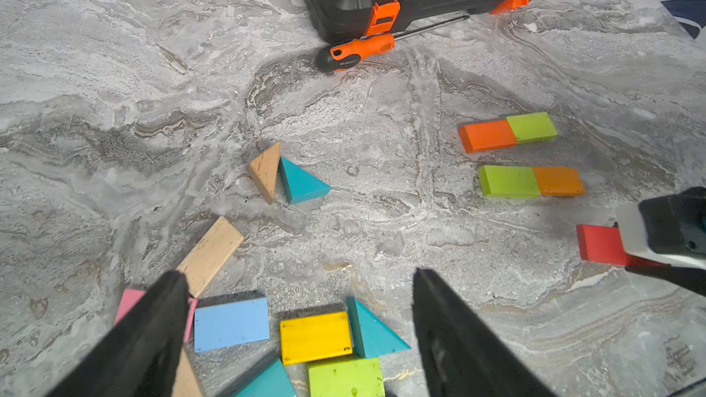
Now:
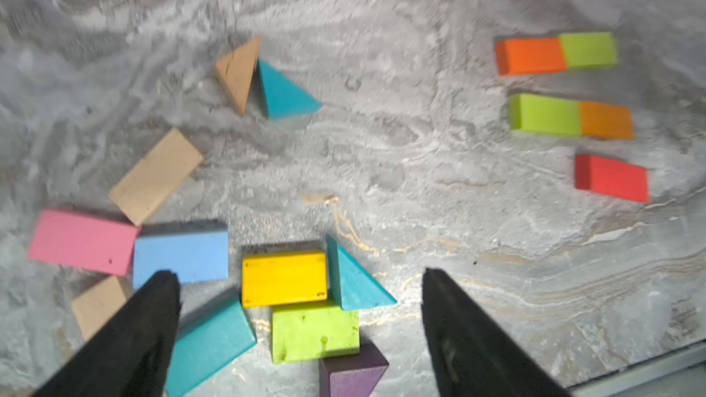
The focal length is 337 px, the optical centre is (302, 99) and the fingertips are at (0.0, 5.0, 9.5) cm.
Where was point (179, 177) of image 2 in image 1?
[226, 256]
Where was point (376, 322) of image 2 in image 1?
[398, 377]
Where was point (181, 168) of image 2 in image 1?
[227, 249]
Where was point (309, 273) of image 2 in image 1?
[335, 329]
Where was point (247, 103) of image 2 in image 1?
[274, 192]
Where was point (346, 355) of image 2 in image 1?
out of view
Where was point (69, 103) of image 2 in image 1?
[142, 205]
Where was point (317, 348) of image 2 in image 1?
out of view
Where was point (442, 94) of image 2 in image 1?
[424, 172]
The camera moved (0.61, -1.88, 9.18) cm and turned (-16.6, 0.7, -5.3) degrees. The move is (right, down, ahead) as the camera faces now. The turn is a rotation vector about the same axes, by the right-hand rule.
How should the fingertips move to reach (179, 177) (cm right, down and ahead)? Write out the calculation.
Same point in image 1: (226, 256)
Lens distortion: small
Corrected for the turn = (226, 256) rotated by (16.6, -0.7, 5.3) degrees = (219, 142)
Disparity in x = 219 − 179 = 40 px
Pixels from centre = 219 − 302 = -83 px
Depth = (focal length × move right − pixels from centre × move ahead) ÷ disparity = (337 × 0.61 − (-83) × 9.18) ÷ 40 = (205.57 − (-761.94)) ÷ 40 = 967.51 ÷ 40 = 24.2 cm
Right of the camera ≈ -8.8 cm
Down from the camera ≈ 5.2 cm
Offset = (right, down, depth) − fingertips = (-8.8, 5.2, 24.2) − (0.0, 5.0, 9.5) = (-8.8, 0.2, 14.7) cm
Is that point where the fingertips would close? no
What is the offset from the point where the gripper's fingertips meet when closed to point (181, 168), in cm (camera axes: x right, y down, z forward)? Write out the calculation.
Same point in image 1: (227, 249)
Lens distortion: small
Corrected for the turn = (227, 249) rotated by (16.6, -0.7, 5.3) degrees = (220, 136)
Disparity in x = 220 − 181 = 39 px
Pixels from centre = 220 − 302 = -82 px
Depth = (focal length × move right − pixels from centre × move ahead) ÷ disparity = (337 × 0.61 − (-82) × 9.18) ÷ 39 = (205.57 − (-752.76)) ÷ 39 = 958.33 ÷ 39 = 24.6 cm
Right of the camera ≈ -8.8 cm
Down from the camera ≈ 4.8 cm
Offset = (right, down, depth) − fingertips = (-8.8, 4.8, 24.6) − (0.0, 5.0, 9.5) = (-8.8, -0.2, 15.1) cm
Is that point where the fingertips would close? no
